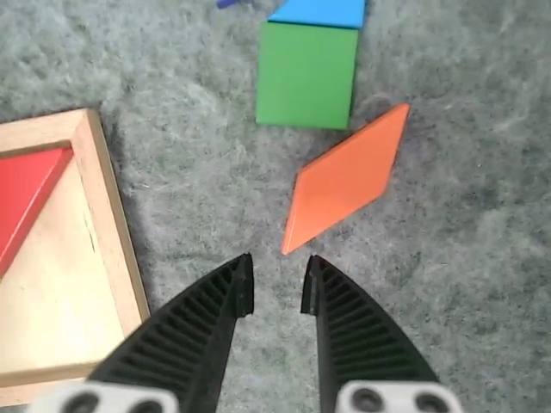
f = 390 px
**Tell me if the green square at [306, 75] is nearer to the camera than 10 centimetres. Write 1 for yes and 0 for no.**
0

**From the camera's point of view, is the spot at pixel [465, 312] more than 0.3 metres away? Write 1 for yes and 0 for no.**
0

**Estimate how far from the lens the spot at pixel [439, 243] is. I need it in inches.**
About 6.5 inches.

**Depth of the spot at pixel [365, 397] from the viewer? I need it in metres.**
The camera is 0.074 metres from the spot at pixel [365, 397].

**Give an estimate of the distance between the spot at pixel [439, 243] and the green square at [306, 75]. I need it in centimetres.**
roughly 8.9 centimetres

